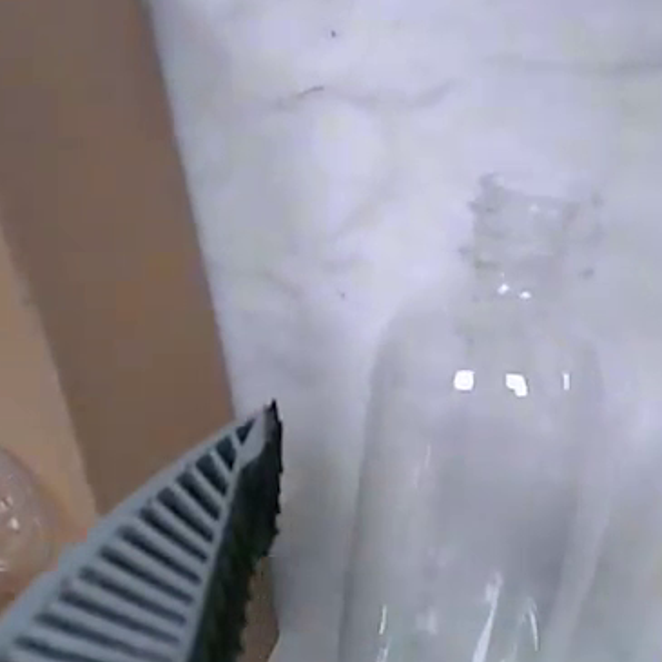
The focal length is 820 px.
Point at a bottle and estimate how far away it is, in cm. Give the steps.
Pixel: (470, 563)
Opposite edges: (364, 453), (589, 483)
Apparent span = √((589 - 364)² + (483 - 453)²) = 227 px
Real span ≈ 4.4 cm
Depth = focal length · real span / apparent span = 820 · 4.4 / 227 = 15.9 cm
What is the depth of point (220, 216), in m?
0.162
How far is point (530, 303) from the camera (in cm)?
14.7
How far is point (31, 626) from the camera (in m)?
0.086
